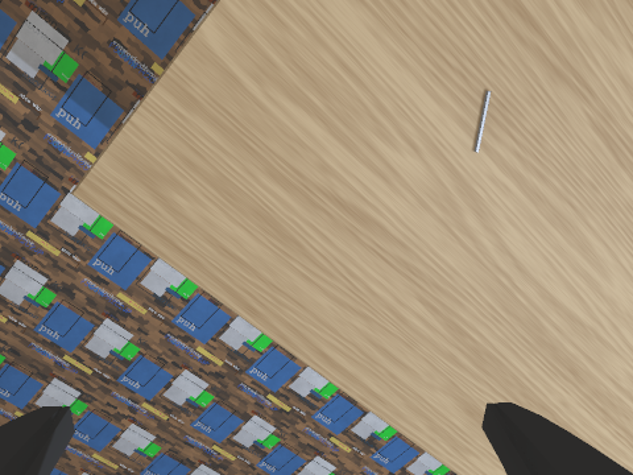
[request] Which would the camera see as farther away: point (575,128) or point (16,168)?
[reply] point (16,168)
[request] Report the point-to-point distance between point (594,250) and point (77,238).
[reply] about 130.3 centimeters
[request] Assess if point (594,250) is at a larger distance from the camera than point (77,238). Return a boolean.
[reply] false
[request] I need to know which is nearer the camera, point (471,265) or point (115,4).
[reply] point (471,265)
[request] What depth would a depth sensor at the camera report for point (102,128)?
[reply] about 116.5 centimeters
